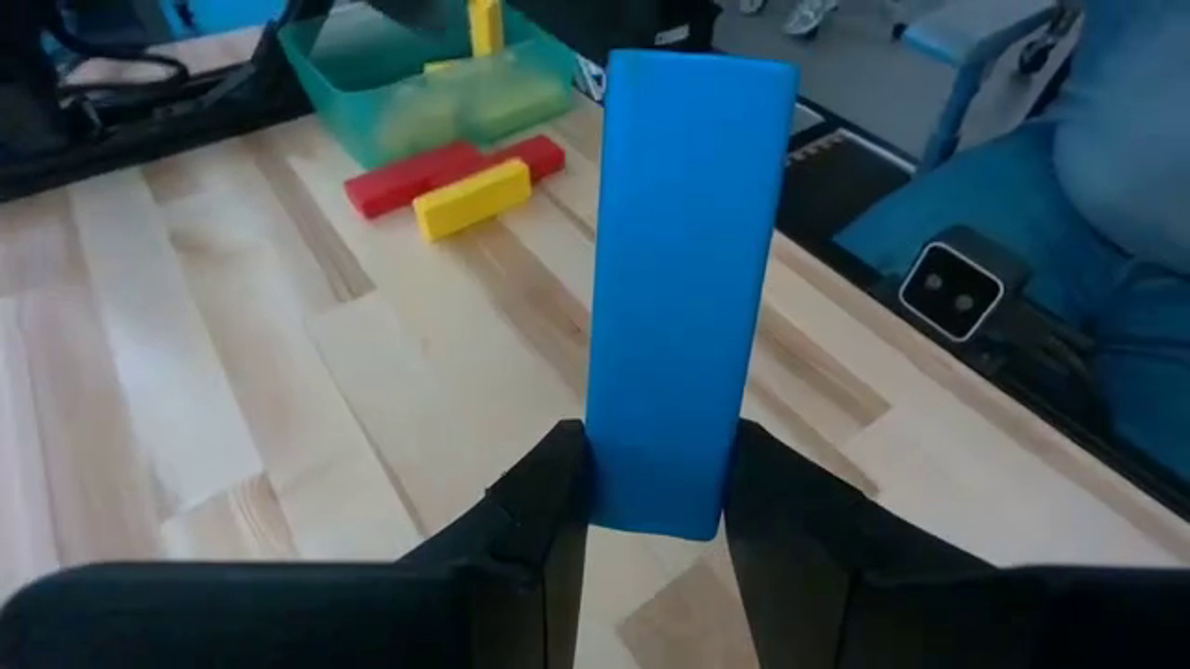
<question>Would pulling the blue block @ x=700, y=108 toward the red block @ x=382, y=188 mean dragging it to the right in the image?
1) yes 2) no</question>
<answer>2</answer>
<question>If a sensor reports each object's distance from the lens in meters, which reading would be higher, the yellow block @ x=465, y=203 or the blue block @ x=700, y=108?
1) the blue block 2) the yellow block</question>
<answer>2</answer>
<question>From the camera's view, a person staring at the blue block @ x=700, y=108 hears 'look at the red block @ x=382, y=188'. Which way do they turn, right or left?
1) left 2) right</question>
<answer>1</answer>
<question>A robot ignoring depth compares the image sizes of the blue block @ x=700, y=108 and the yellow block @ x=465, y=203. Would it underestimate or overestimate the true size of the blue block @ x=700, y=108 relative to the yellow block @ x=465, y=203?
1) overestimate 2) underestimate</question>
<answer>1</answer>
